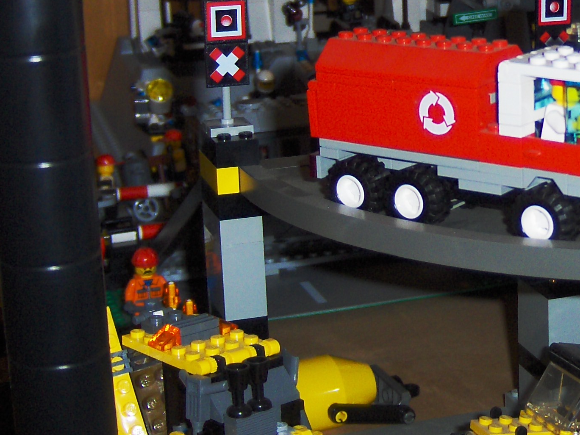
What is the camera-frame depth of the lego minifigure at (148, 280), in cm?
67.5
